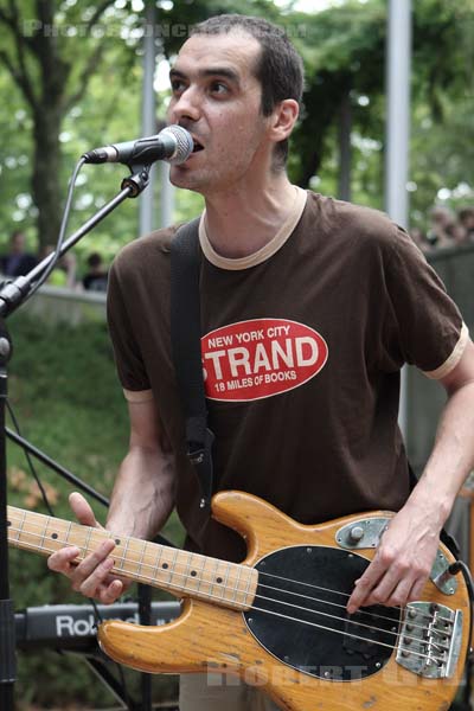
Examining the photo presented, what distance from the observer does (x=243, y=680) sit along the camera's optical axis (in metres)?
3.11

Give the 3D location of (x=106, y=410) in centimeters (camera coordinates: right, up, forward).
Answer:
(-122, -51, 1062)

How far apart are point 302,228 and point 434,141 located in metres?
14.7

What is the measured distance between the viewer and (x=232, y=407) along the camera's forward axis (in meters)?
3.21

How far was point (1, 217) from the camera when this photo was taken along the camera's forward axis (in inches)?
743

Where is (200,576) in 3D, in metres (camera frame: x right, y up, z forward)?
(-0.10, -0.60, 3.12)

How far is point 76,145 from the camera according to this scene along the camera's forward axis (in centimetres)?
1833

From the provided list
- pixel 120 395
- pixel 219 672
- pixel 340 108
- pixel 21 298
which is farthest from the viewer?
pixel 340 108

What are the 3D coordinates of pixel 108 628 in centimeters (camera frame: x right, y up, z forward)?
(-34, -72, 299)

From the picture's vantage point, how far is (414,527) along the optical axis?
3004 millimetres

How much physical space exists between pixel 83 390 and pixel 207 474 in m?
7.79

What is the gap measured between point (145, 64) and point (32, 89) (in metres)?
3.52

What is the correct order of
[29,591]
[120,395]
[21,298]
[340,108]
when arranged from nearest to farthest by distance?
[21,298], [29,591], [120,395], [340,108]

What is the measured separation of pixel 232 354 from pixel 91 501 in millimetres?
4879

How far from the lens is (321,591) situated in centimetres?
312

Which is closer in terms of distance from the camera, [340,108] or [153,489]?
[153,489]

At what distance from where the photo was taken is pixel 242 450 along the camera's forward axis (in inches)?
124

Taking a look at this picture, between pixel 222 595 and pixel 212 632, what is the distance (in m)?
0.10

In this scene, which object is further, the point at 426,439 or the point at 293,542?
the point at 426,439

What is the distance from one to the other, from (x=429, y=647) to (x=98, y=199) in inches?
570

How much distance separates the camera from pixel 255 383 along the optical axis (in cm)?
316

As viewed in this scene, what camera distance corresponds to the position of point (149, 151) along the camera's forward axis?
108 inches
